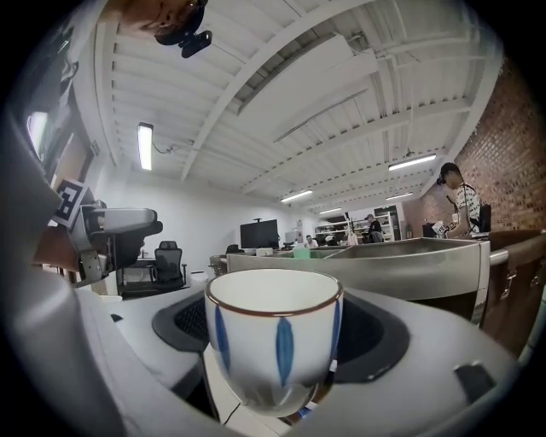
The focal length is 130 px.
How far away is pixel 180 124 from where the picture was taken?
1.48m

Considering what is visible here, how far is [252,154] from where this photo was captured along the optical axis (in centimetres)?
253.1

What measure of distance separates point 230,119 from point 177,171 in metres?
2.06

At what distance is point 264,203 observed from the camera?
4830 mm

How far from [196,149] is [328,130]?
2362 mm

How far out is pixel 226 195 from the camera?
381.6 centimetres

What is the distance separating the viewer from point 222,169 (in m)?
2.94

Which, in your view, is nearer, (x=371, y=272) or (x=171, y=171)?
(x=371, y=272)

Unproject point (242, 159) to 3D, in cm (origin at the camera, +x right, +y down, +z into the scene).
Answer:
(-71.8, -134.1, 266.1)

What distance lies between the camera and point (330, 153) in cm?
261.3

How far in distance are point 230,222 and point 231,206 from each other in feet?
1.69

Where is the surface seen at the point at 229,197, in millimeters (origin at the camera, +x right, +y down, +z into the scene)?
(-1438, -687, 3866)

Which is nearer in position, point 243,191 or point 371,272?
point 371,272

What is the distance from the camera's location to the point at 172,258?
2.03 m

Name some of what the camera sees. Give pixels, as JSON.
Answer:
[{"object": "white cup", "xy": [274, 337]}]

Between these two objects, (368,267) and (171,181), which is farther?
(171,181)

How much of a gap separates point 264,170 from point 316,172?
1.50 m

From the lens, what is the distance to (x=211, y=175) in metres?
3.14
